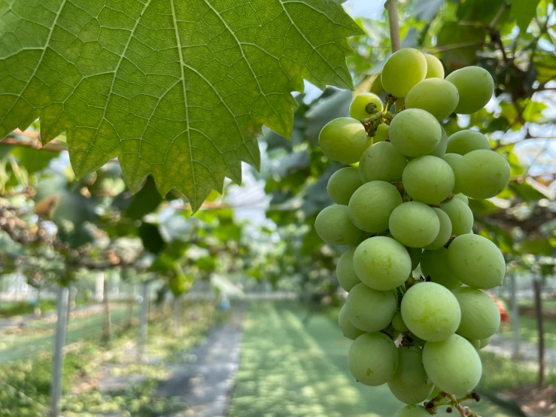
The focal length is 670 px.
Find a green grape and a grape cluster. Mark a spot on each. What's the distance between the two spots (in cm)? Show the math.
Green grape: pixel (452, 364), depth ≈ 27.4 cm
Grape cluster: pixel (414, 232), depth ≈ 27.8 cm
Offset across the image ≈ 5.7 cm
Depth offset = 27.8 - 27.4 = 0.4 cm
Total distance = √(offset across the image² + depth offset²) = √(5.7² + 0.4²) = 5.7 cm
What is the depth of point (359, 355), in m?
0.28
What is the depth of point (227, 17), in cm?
28.8
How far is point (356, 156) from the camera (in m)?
0.29
